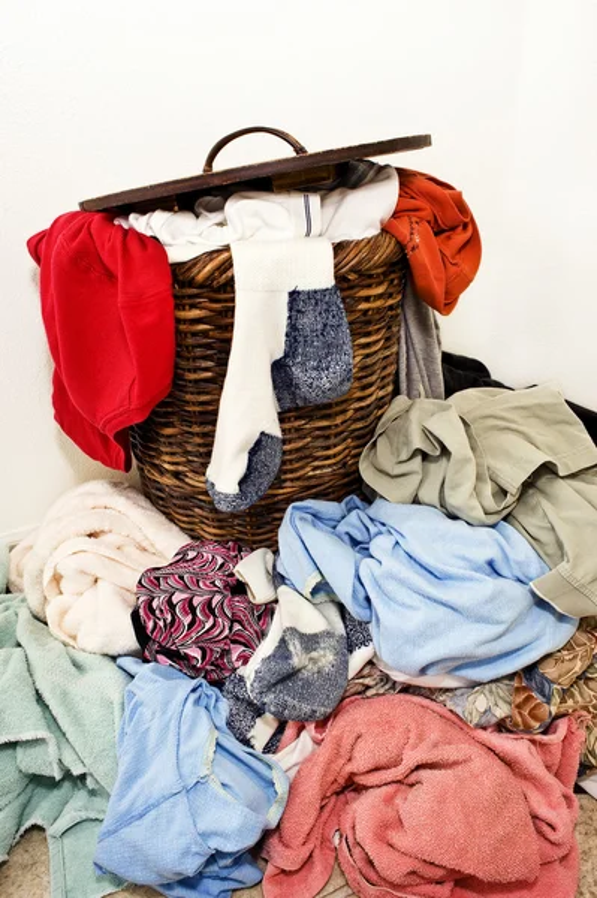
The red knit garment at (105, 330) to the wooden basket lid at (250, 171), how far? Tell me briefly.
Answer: Straight line: 25.5cm.
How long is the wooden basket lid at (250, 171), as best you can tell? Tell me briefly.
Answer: It's about 38.9cm long.
